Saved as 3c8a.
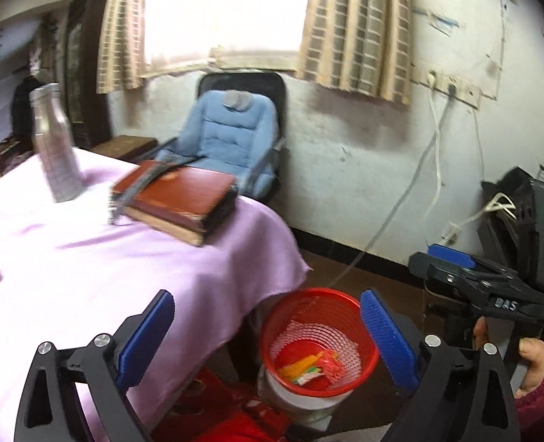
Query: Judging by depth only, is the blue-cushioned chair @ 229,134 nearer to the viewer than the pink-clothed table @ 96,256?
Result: Nope
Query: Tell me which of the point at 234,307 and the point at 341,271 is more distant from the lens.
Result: The point at 341,271
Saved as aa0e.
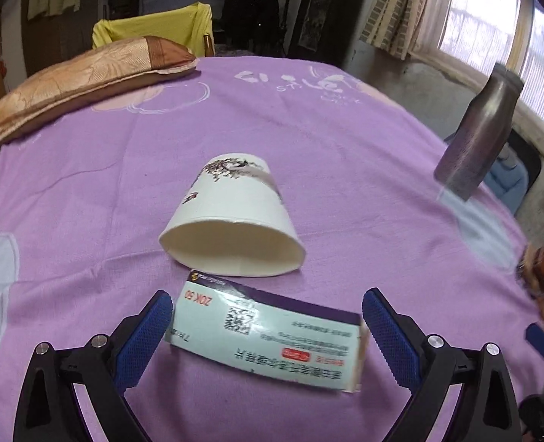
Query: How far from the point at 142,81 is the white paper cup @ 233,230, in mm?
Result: Approx. 438 millimeters
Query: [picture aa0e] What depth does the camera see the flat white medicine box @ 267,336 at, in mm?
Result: Approx. 109 millimeters
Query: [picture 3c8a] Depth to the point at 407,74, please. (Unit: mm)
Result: Approx. 557 millimeters
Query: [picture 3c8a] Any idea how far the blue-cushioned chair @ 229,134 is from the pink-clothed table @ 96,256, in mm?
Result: Approx. 888 millimeters
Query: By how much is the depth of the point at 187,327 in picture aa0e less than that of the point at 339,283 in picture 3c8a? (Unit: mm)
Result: 1049 millimeters
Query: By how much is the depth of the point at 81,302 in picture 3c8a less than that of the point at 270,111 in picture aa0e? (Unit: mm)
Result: 159 millimeters
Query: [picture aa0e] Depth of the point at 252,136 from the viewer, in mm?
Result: Approx. 266 millimeters
